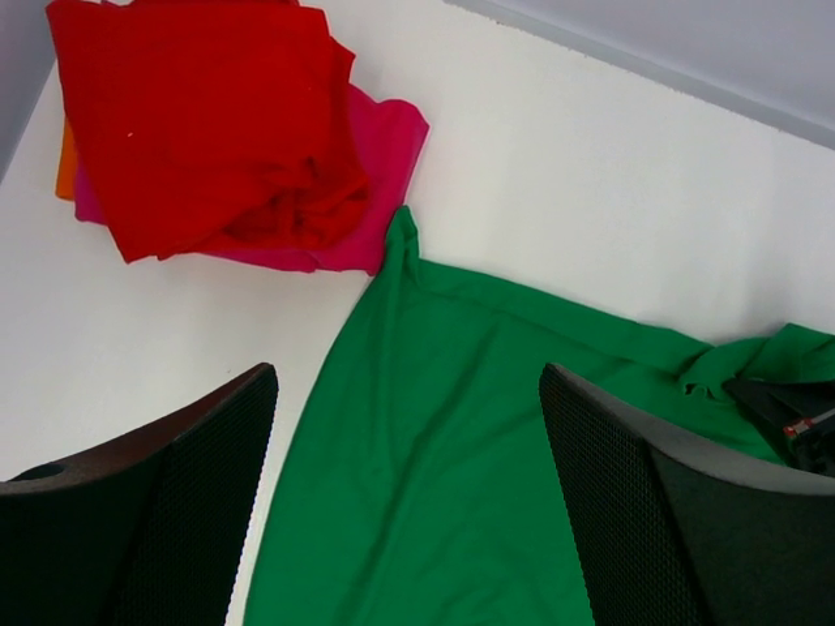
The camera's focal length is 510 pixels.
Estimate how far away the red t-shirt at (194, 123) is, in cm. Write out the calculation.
True size: about 19.8 cm
Endpoints: (73, 132), (348, 113)
Apparent size = sqrt((348 - 73)^2 + (132 - 113)^2) = 276 px
Depth = focal length * true size / apparent size = 510 * 19.8 / 276 = 36.6 cm
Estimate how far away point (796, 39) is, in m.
0.460
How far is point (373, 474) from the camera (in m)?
0.446
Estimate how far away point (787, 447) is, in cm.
40.0
